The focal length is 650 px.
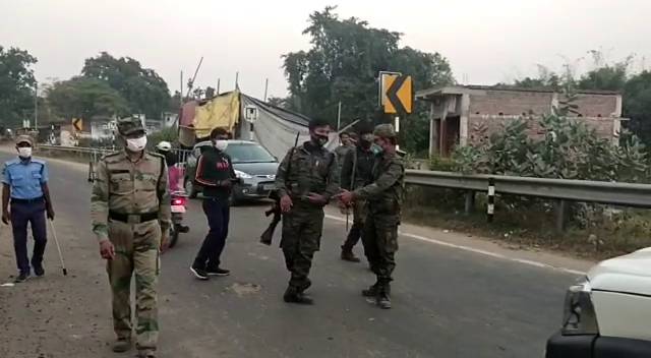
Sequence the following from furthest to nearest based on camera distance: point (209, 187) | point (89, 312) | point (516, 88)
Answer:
1. point (516, 88)
2. point (209, 187)
3. point (89, 312)

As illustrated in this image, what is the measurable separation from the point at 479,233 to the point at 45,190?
6.56 metres

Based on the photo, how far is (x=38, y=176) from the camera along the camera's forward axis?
24.4 ft

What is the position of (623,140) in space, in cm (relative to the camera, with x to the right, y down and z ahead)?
(509, -65, 1120)

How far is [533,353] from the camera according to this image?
498 centimetres

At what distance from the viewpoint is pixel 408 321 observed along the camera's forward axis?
5801mm

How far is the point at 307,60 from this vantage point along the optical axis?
49.2 meters

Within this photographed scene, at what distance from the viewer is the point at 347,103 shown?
1812 inches

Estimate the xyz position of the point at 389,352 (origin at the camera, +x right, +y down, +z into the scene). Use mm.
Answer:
(483, 1318, 4973)

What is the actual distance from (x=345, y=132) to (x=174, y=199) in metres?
2.93

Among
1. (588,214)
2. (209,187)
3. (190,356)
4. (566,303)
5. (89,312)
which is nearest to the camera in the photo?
(566,303)

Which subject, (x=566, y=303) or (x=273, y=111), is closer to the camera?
(x=566, y=303)

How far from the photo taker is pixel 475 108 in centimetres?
2833

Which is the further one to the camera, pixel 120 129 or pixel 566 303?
pixel 120 129

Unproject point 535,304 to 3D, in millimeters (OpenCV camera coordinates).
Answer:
(2043, 1222, 6367)

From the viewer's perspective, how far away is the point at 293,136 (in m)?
22.4

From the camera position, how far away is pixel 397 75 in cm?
1286

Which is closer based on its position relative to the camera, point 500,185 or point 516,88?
point 500,185

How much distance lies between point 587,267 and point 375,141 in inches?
139

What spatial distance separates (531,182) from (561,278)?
2.82 meters

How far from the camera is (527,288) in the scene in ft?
23.0

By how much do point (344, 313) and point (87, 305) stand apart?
8.21 feet

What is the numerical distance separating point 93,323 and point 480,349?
3310 mm
